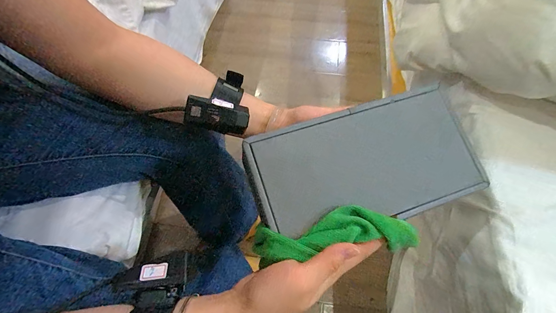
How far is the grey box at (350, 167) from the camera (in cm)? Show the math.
Endpoints: (254, 199), (466, 137)
Actual span ≈ 23.2 cm
Apparent span = √((466 − 254)² + (199 − 137)²) = 221 px
Focal length ≈ 280 px
Distance = focal length × actual span / apparent span = 280 × 23.2 / 221 = 29.4 cm
